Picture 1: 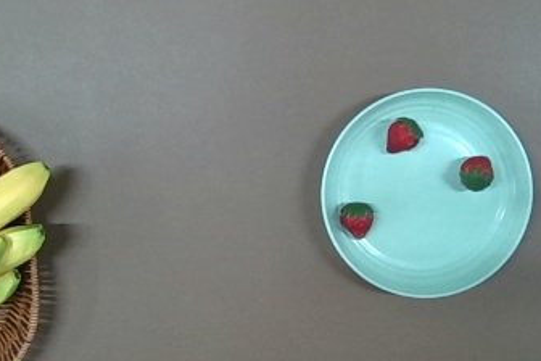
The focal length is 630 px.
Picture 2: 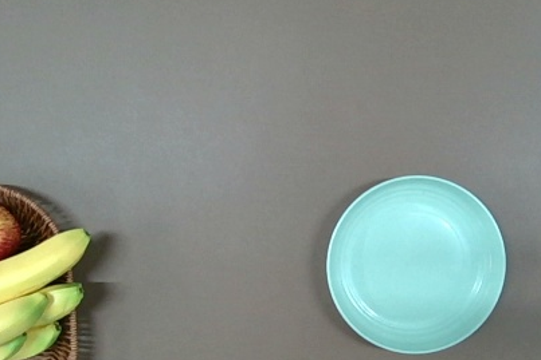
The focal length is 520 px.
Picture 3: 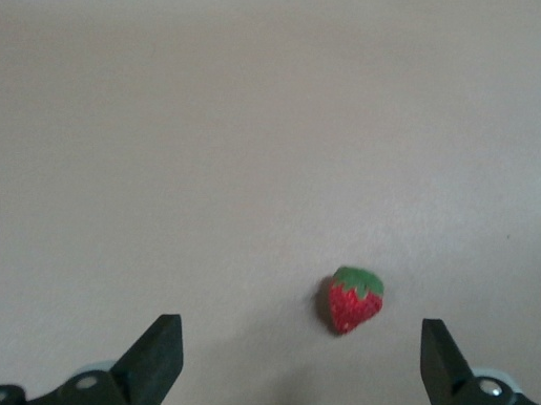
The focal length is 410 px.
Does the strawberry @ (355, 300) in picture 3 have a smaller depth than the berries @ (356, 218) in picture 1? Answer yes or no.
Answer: Yes.
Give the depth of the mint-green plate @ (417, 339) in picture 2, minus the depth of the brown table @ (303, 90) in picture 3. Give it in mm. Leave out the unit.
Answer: 304
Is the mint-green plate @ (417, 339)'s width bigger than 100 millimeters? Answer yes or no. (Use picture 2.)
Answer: Yes.
